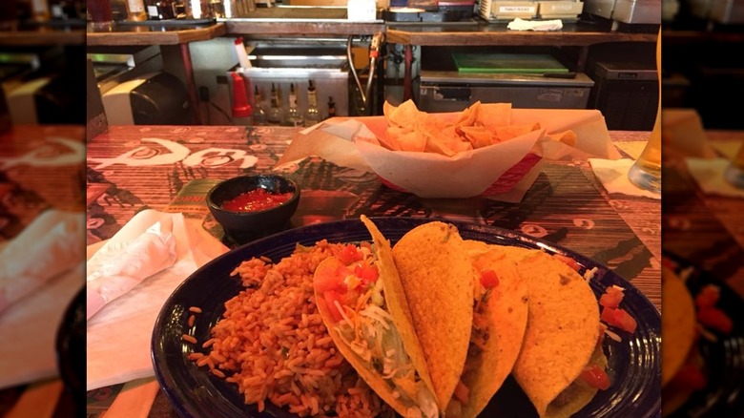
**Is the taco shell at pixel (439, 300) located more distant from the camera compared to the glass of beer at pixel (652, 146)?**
no

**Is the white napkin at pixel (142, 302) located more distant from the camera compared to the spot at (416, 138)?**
no

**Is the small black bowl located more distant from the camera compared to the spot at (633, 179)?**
no

